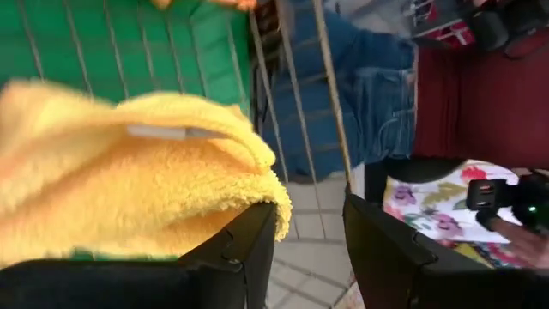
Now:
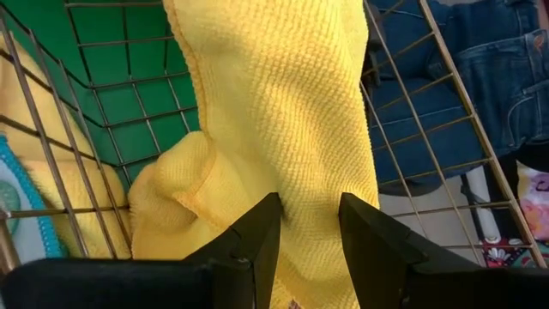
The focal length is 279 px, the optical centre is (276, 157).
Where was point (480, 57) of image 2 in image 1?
[371, 78]
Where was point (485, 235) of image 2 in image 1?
hidden
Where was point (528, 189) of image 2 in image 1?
[391, 196]
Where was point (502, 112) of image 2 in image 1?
[377, 126]
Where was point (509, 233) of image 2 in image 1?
hidden
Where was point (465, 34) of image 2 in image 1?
[365, 56]
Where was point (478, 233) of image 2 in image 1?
hidden
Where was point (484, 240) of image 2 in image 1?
hidden
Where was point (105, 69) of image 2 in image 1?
out of view
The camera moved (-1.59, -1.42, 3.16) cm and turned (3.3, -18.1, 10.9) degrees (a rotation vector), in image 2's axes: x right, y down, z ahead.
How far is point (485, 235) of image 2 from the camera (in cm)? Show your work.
Same point in image 1: hidden, so can't triangulate
Depth by eye ≈ 180.9 cm
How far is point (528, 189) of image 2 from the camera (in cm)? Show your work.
Same point in image 1: (391, 196)
Lens distortion: small
Without the rotation = (391, 196) rotated by (-3.3, 18.1, -10.9) degrees = (524, 186)
Disparity in x = 524 − 528 = -4 px, too small to triangulate
Depth by eye ≈ 151.3 cm
